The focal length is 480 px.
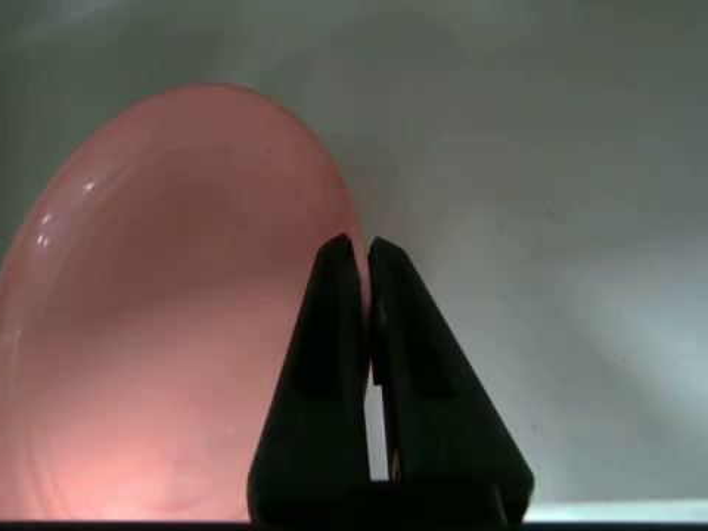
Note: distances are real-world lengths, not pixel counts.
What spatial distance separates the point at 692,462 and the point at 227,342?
0.135m

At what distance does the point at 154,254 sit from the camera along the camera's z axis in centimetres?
16.7

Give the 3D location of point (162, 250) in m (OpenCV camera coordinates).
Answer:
(-0.067, -0.005, 0.166)

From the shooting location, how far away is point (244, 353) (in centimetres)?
14.9

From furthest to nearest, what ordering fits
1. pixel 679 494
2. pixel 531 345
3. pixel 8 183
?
pixel 8 183, pixel 531 345, pixel 679 494

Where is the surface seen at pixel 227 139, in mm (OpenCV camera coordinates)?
(-40, -40, 151)

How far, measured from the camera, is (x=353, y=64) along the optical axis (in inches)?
10.26

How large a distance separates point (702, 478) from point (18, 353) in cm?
22.4

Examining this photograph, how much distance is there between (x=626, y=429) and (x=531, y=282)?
0.053 m

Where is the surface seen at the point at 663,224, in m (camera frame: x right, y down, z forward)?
(0.101, -0.013, 0.162)

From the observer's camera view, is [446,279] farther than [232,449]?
Yes

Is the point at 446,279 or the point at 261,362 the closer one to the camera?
the point at 261,362

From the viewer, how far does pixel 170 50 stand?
348 mm

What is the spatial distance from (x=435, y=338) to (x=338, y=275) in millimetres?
26

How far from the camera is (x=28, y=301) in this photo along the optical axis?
0.177m

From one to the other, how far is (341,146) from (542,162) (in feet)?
0.303

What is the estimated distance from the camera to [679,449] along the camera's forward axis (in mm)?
135

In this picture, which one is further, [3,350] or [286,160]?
[3,350]

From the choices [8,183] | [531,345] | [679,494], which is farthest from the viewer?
[8,183]

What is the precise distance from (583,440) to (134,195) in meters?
0.167

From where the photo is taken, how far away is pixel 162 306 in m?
0.164

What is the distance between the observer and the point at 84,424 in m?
0.164

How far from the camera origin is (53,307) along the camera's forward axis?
177mm
